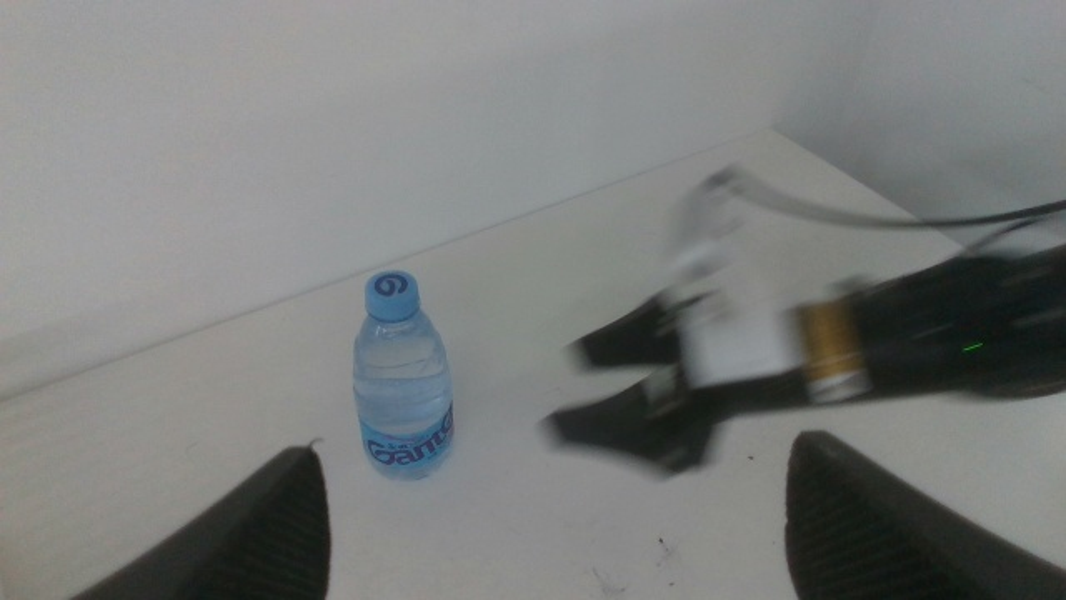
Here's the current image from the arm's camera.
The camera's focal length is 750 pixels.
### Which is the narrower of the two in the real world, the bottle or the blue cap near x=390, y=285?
blue cap

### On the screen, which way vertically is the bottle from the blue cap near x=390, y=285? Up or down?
down

